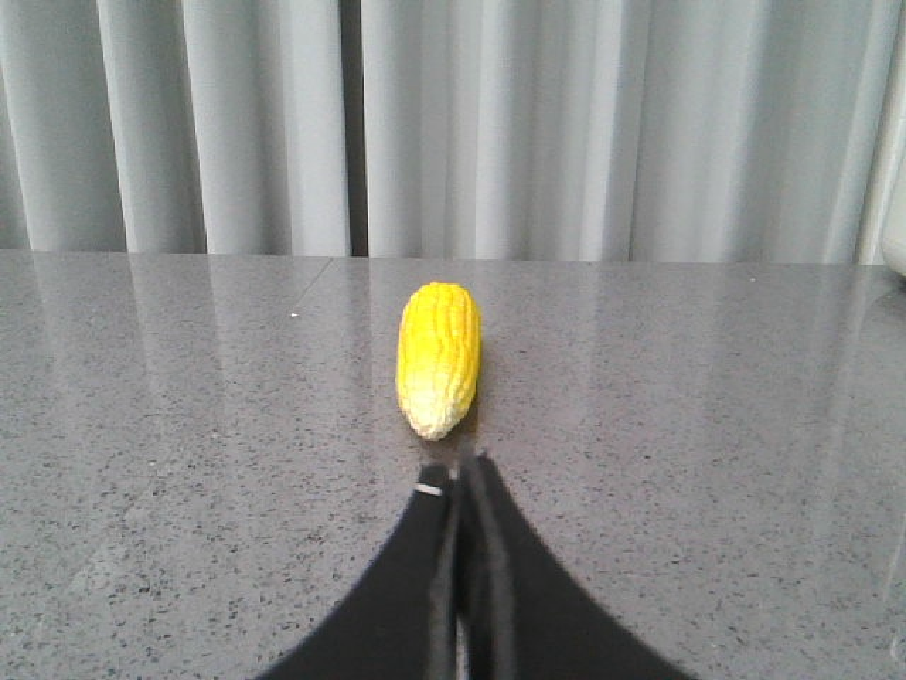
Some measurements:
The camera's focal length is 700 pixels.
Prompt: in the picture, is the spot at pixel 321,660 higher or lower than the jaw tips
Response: Lower.

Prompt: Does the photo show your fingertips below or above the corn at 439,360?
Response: Below.

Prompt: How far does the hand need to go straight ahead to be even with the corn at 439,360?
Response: 0.237 meters.

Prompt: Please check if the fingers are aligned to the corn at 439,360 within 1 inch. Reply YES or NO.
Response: NO.

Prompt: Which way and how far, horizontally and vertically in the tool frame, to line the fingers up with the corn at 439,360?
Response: Left 0.010 meters, down 0.075 meters.

